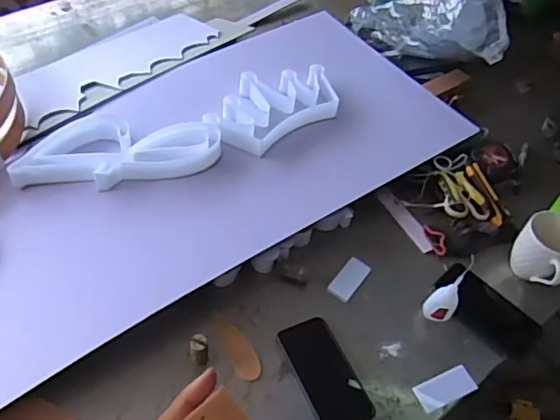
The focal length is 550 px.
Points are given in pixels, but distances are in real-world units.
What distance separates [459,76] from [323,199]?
1.658 feet

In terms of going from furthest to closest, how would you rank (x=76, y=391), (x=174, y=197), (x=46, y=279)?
(x=174, y=197) > (x=46, y=279) > (x=76, y=391)

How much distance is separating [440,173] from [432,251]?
0.512 ft

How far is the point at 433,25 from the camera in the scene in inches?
42.32

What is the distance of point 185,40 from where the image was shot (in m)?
1.18

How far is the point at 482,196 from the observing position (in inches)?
38.75

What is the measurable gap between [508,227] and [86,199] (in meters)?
0.72

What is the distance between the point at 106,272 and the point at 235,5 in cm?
75.1

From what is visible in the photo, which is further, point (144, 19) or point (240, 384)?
point (144, 19)

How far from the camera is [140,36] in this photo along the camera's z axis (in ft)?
3.90

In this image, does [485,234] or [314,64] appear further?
[314,64]

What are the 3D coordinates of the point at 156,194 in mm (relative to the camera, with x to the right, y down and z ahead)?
(-213, -26, 934)

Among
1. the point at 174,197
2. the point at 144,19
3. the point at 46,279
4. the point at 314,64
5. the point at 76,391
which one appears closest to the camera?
the point at 76,391

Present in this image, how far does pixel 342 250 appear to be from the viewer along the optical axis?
3.074 feet

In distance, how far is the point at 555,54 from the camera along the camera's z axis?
4.349 feet

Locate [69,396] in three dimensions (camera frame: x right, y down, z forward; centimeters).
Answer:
(-28.6, 25.4, 73.0)

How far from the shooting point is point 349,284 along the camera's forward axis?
2.921 feet

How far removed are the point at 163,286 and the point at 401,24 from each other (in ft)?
2.36

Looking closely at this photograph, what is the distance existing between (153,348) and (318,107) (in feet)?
1.74

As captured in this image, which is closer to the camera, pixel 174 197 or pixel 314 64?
pixel 174 197

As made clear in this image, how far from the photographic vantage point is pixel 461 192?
0.99 metres

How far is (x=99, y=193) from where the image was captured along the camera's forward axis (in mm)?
893

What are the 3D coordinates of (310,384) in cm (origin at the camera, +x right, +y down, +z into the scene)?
(4.3, 24.5, 77.3)
